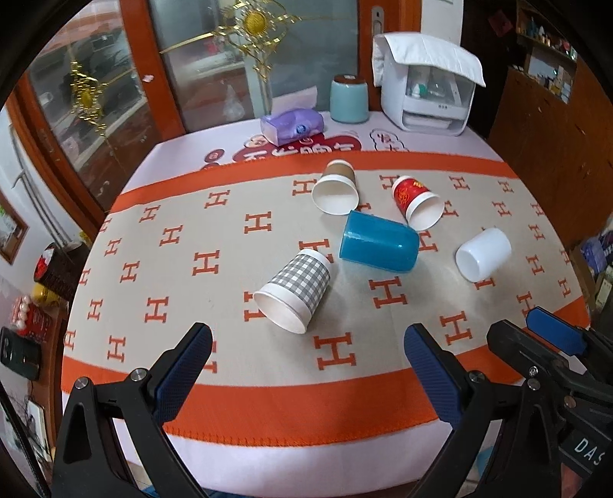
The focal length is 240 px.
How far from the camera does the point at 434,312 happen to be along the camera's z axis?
28.5 cm

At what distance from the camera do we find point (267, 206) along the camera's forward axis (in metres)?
0.410

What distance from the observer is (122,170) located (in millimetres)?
1164

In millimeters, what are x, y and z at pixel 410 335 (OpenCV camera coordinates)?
(51, 37, 102)

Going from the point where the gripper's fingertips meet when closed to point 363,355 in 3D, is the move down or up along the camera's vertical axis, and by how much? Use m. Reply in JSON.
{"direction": "down", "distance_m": 0.081}

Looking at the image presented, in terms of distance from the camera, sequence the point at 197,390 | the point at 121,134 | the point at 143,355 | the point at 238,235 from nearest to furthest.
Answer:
the point at 197,390 < the point at 143,355 < the point at 238,235 < the point at 121,134

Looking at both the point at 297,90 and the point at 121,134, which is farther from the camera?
the point at 121,134

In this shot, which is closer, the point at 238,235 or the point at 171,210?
the point at 238,235

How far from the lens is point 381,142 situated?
0.519 m

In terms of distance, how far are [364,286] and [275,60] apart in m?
0.690

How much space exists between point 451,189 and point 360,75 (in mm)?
471

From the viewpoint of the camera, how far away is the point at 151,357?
0.886 feet

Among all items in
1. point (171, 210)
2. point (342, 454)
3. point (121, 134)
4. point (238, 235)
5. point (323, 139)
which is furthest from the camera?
point (121, 134)

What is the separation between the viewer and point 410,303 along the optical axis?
0.969ft

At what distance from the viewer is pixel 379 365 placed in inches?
10.06

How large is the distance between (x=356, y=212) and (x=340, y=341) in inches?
6.66

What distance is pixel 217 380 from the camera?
25.5cm

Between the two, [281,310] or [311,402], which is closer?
[311,402]

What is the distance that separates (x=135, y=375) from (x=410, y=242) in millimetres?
306

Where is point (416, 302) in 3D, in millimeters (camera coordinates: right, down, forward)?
(152, 59, 295)

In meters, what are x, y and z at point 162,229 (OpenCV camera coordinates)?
(-0.282, -0.059, 0.403)

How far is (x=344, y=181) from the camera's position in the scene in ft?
1.111

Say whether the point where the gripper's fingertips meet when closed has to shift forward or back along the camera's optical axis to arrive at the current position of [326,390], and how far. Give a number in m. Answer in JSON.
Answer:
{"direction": "forward", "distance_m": 0.114}

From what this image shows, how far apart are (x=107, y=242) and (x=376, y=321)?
575 mm

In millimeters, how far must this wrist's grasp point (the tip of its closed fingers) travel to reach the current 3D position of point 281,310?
157

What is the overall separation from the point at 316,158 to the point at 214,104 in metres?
0.449

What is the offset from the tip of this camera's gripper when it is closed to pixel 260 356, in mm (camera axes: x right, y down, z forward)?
(-55, 85, 141)
